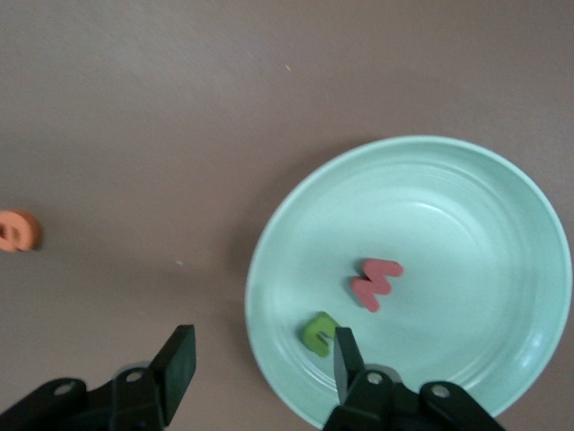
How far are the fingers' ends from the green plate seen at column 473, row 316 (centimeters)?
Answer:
15.0
